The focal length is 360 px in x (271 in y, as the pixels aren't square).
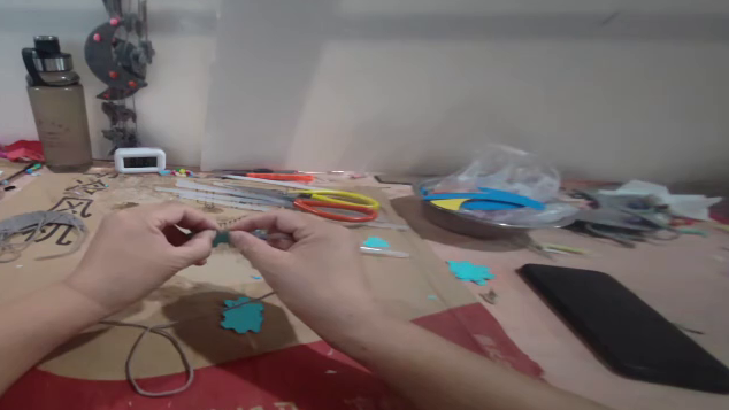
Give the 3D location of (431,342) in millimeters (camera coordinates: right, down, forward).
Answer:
(35, 102, 244)

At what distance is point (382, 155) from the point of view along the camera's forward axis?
2.402 feet

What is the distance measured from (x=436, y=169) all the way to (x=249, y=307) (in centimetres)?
55.9

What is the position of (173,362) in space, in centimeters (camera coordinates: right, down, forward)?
(-12.0, 15.2, 23.0)

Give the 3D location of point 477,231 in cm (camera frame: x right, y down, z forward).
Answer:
(12.9, 4.9, 62.3)

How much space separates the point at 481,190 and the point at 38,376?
61.7cm

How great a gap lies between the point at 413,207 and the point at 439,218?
0.036 meters

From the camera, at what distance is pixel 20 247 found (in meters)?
0.279

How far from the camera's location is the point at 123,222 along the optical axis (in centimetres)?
20.4

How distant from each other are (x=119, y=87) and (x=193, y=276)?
1.291 feet

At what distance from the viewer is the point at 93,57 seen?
429mm

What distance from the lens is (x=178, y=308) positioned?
0.286m

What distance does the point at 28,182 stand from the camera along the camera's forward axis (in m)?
0.415

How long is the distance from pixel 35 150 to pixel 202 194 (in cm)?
33.1

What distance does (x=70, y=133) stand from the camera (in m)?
0.444

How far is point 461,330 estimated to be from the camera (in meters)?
0.387

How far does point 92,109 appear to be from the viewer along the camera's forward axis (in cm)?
49.9

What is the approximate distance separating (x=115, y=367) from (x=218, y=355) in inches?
3.11
